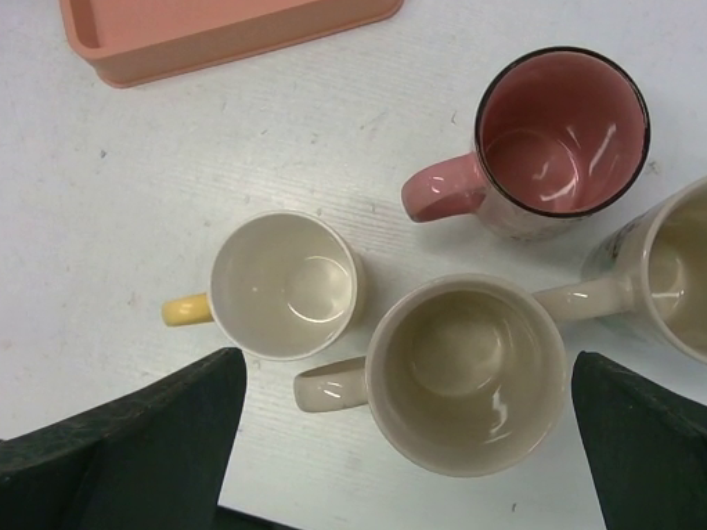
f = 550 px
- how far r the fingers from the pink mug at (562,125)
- approx 259 millimeters
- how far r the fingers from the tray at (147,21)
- approx 364 millimeters
